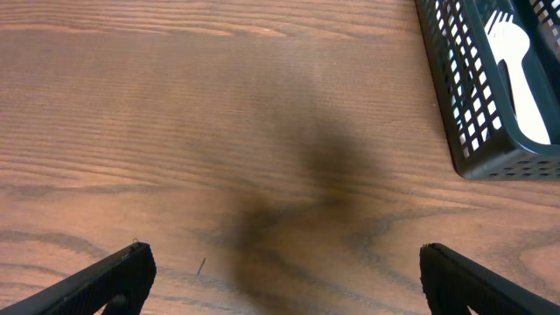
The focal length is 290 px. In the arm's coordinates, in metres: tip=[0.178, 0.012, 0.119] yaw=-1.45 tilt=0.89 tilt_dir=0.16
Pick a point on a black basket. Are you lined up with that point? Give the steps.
Black basket: pixel (496, 154)
Going straight down, the gripper lands at: (289, 275)
Gap right in the image ≈ 0.140 m
Gap up in the image ≈ 0.072 m
Image right, in the arm's axes = (cos(yaw), sin(yaw)) = (cos(-1.45), sin(-1.45)) = (0.121, -0.993)
Image up, in the arm's axes = (-sin(yaw), cos(yaw)) = (0.993, 0.121)
Move = gap right × image right + gap up × image up = 0.140 × (0.121, -0.993) + 0.072 × (0.993, 0.121) = (0.088, -0.130) m
Target = tip + move = (0.178, 0.012) + (0.088, -0.130) = (0.266, -0.118) m
Distance to move = √(0.088² + (-0.130)²) = 0.157 m
Lined up (within 0.02 m)? 0.157 ≥ 0.02, so no
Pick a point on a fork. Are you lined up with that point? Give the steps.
Fork: pixel (508, 38)
Going straight down, the gripper lands at: (289, 275)
Gap right in the image ≈ 0.226 m
Gap up in the image ≈ 0.223 m
Image right, in the arm's axes = (cos(yaw), sin(yaw)) = (cos(-1.45), sin(-1.45)) = (0.121, -0.993)
Image up, in the arm's axes = (-sin(yaw), cos(yaw)) = (0.993, 0.121)
Move = gap right × image right + gap up × image up = 0.226 × (0.121, -0.993) + 0.223 × (0.993, 0.121) = (0.249, -0.197) m
Target = tip + move = (0.178, 0.012) + (0.249, -0.197) = (0.427, -0.185) m
Distance to move = √(0.249² + (-0.197)²) = 0.318 m
Lined up (within 0.02 m)? 0.318 ≥ 0.02, so no
